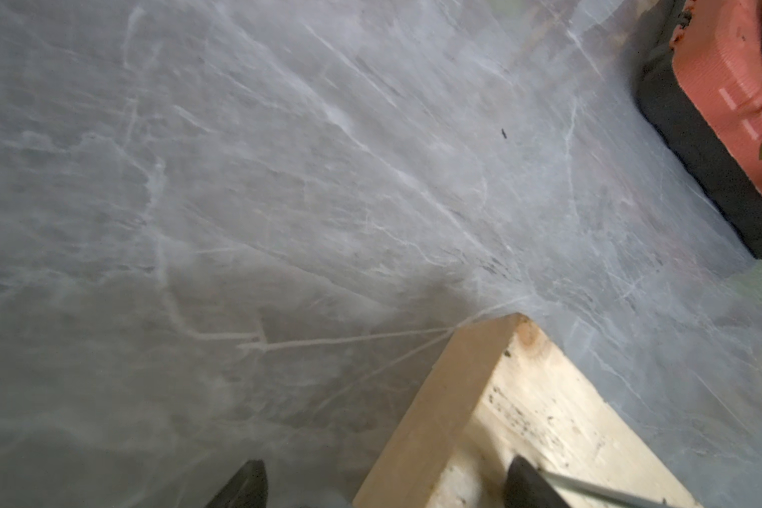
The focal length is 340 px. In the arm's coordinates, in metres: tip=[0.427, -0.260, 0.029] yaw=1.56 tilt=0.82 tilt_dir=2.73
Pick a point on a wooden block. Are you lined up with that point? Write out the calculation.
Wooden block: at (506, 400)
Where the gripper would land if it went straight down: (351, 461)
Error right in the image ≈ 0.037 m
Error up in the image ≈ 0.019 m
Image right, in the arm's axes = (cos(yaw), sin(yaw)) = (cos(1.56), sin(1.56)) = (0.011, 1.000)
Image up, in the arm's axes = (-sin(yaw), cos(yaw)) = (-1.000, 0.011)
Move = error right × image right + error up × image up = 0.037 × (0.011, 1.000) + 0.019 × (-1.000, 0.011) = (-0.019, 0.037) m
Target = tip + move = (0.427, -0.260) + (-0.019, 0.037) = (0.408, -0.223) m
Length of the move = √((-0.019)² + 0.037²) = 0.042 m
Lined up (within 0.02 m)? 0.042 ≥ 0.02, so no
